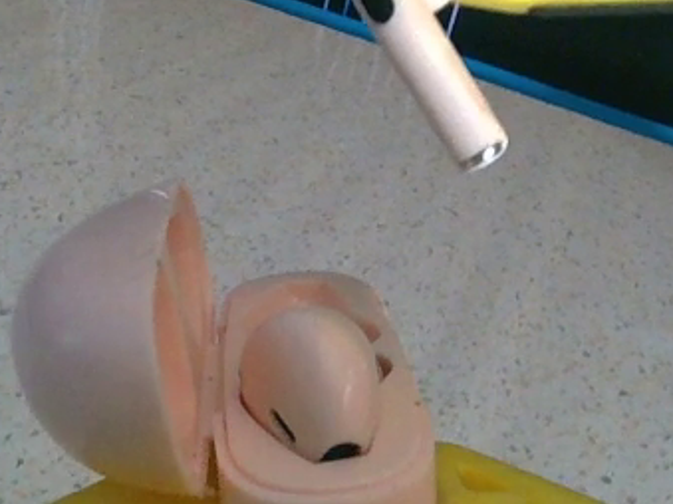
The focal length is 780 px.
1. If someone at the camera is told to take the rightmost of the two, which do they pick, the lid or the earbud at [308, 364]?
the earbud
2. Imagine showing someone this image flipped left-to-right; which object would they see farther right, the earbud at [308, 364] or the lid?
the lid
